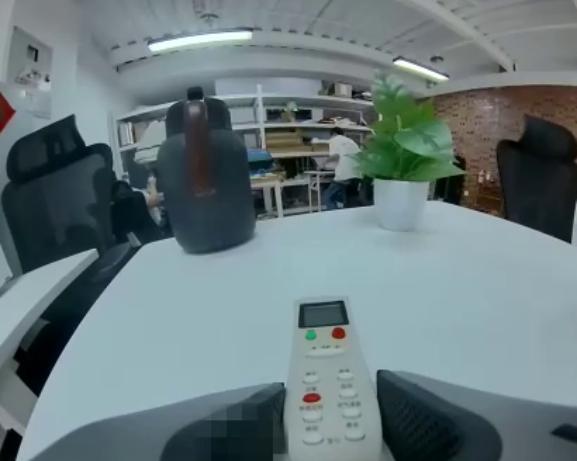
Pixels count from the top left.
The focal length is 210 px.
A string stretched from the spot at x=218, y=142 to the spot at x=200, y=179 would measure 7.0 centimeters.
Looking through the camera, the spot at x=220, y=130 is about 29.7 centimeters away.
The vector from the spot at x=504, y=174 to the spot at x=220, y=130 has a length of 97.1 centimeters.
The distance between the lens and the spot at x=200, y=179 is 24.8 centimeters.
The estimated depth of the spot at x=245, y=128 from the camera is 286.0 centimeters.
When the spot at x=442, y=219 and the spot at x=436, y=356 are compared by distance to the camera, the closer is the spot at x=436, y=356.
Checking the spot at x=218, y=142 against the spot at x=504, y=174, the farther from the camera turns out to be the spot at x=504, y=174.
